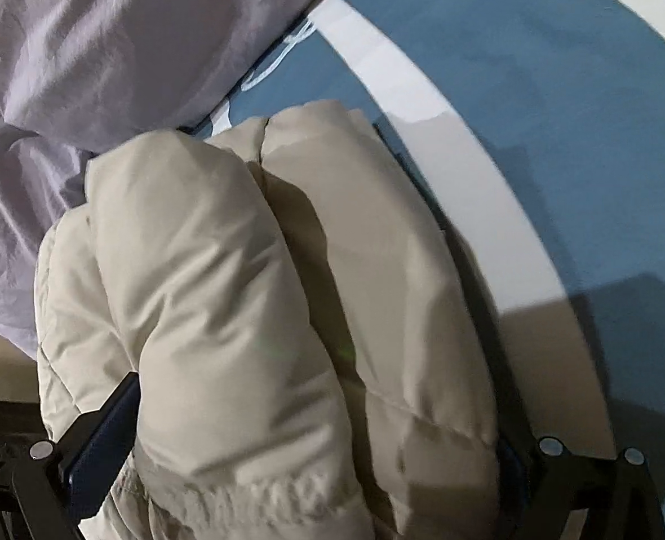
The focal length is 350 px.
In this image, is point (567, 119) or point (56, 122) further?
point (56, 122)

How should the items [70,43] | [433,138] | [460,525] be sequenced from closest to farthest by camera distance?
[460,525]
[433,138]
[70,43]

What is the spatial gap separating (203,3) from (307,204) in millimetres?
196

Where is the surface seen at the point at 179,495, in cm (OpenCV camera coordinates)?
(-3.7, 5.8, 6.8)

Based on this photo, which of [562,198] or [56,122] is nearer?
[562,198]

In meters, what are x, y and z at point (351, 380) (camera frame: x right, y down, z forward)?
(0.005, 0.029, 0.088)

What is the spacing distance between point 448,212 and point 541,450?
8.9 cm

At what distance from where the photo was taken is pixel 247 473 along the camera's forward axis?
0.224 ft

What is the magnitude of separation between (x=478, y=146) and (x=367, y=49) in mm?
93

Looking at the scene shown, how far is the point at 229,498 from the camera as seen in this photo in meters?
0.067

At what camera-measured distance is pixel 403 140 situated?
0.144 metres

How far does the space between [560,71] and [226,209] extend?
131 millimetres

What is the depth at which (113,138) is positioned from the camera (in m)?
0.264

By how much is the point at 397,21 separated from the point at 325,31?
0.060 metres

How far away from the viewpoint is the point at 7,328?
17.48 inches

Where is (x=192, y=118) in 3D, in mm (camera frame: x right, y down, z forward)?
(-125, -140, 277)

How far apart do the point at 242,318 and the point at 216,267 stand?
14 mm

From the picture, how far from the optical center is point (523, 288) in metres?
0.104

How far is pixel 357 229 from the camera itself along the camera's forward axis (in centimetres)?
9.8

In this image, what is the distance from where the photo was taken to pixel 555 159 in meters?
0.098

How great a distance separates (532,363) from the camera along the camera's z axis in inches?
3.87

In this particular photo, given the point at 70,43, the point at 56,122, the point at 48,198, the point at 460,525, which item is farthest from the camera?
the point at 48,198

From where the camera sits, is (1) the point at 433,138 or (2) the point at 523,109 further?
(1) the point at 433,138
